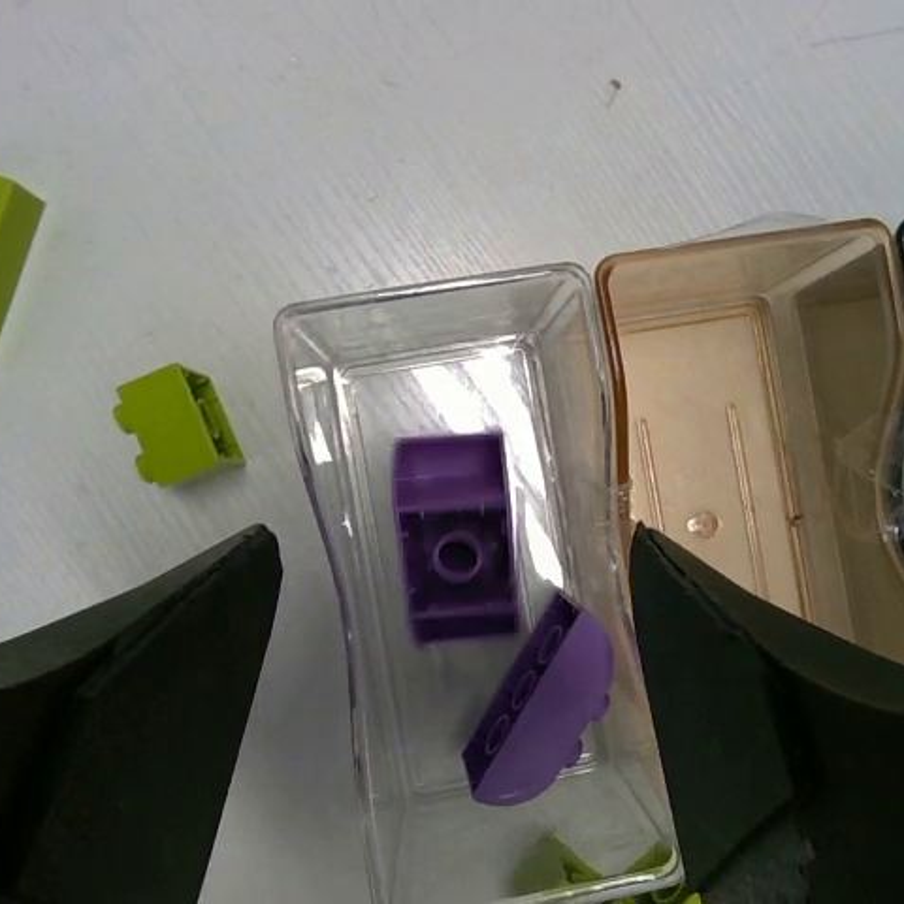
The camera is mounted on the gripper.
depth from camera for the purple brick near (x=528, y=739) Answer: Maybe 21.2 cm.
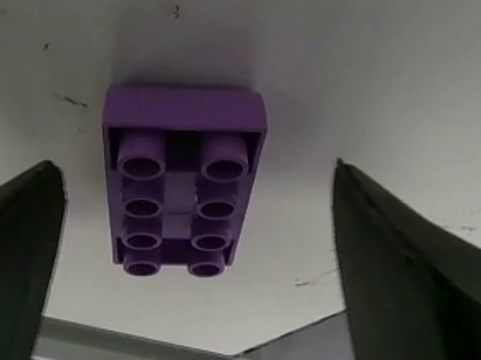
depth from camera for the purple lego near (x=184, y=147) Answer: Maybe 13.1 cm.
